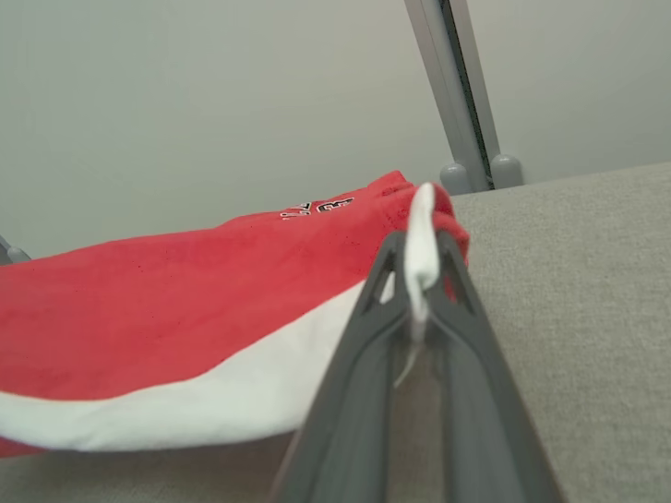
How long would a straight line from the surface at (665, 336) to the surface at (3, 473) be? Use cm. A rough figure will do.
33

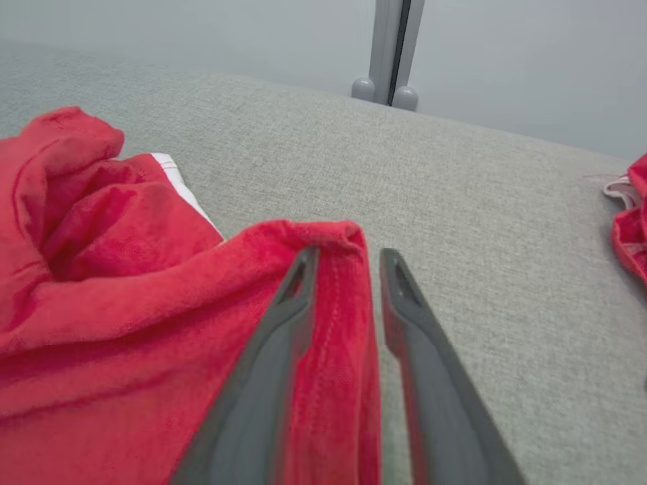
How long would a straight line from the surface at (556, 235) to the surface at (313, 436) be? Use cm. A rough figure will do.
16

